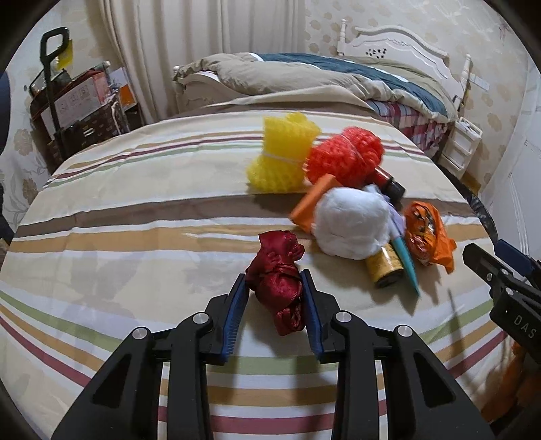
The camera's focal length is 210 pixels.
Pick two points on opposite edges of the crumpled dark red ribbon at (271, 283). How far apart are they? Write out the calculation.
Real size: about 2.8 cm
Endpoints: (248, 283), (301, 283)
Size in the image = 301 - 248 = 53 px
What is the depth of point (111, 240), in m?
0.155
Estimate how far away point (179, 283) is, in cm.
13.3
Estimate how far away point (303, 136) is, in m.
0.159
